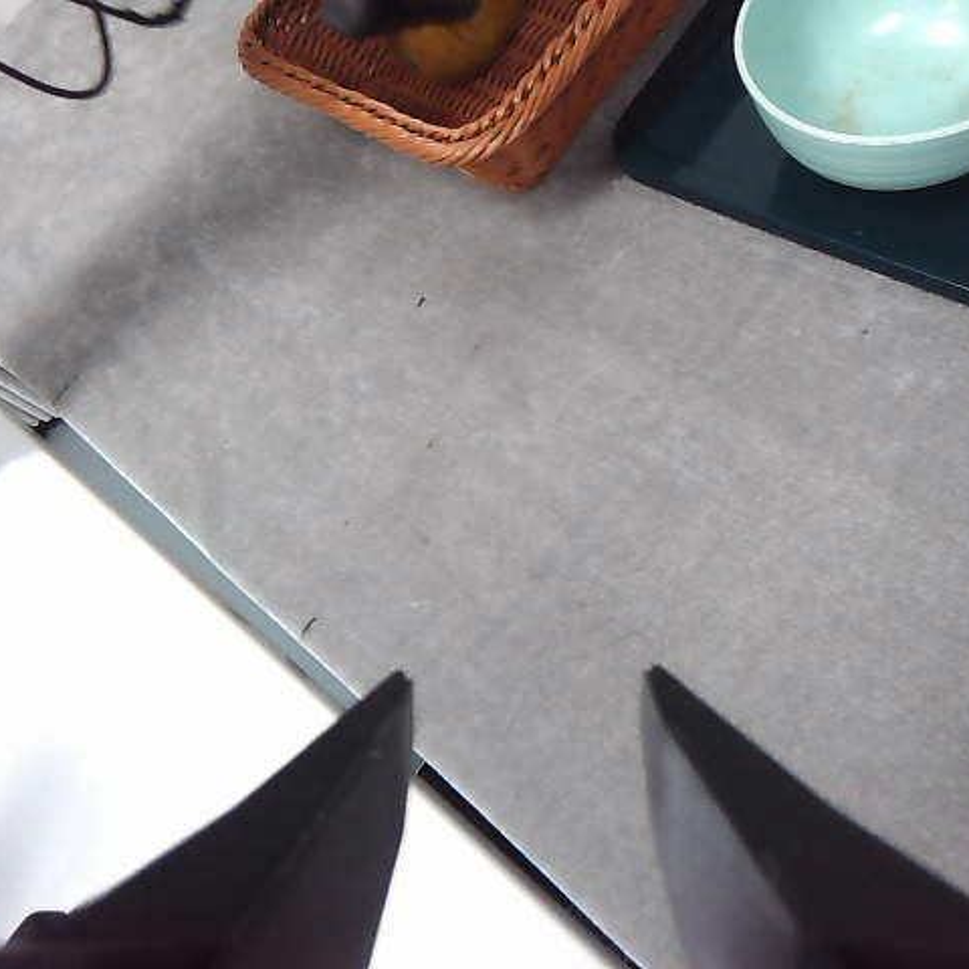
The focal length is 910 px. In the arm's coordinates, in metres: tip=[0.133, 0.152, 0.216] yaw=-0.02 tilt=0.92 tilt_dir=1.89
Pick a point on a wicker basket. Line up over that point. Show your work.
Wicker basket: at (503, 126)
Spot straight below the gripper: (770, 848)
Error right in the picture ≈ -0.063 m
Error up in the picture ≈ 0.263 m
Picture right, in the arm's axes = (cos(yaw), sin(yaw)) = (cos(-0.02), sin(-0.02)) = (1.000, -0.020)
Picture up, in the arm's axes = (-sin(yaw), cos(yaw)) = (0.020, 1.000)
Move = error right · picture right + error up · picture up = -0.063 · (1.000, -0.020) + 0.263 · (0.020, 1.000) = (-0.058, 0.264) m
Target = tip + move = (0.133, 0.152) + (-0.058, 0.264) = (0.075, 0.416) m
Length of the move = √((-0.058)² + 0.264²) = 0.270 m
Lined up already (within 0.02 m)? 0.270 ≥ 0.02, so no
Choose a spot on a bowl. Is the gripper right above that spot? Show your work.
Bowl: at (895, 95)
Spot straight below the gripper: (770, 848)
Error right in the picture ≈ 0.083 m
Error up in the picture ≈ 0.284 m
Picture right, in the arm's axes = (cos(yaw), sin(yaw)) = (cos(-0.02), sin(-0.02)) = (1.000, -0.020)
Picture up, in the arm's axes = (-sin(yaw), cos(yaw)) = (0.020, 1.000)
Move = error right · picture right + error up · picture up = 0.083 · (1.000, -0.020) + 0.284 · (0.020, 1.000) = (0.089, 0.282) m
Target = tip + move = (0.133, 0.152) + (0.089, 0.282) = (0.222, 0.434) m
Length of the move = √(0.089² + 0.282²) = 0.296 m
Lined up (within 0.02 m)? 0.296 ≥ 0.02, so no
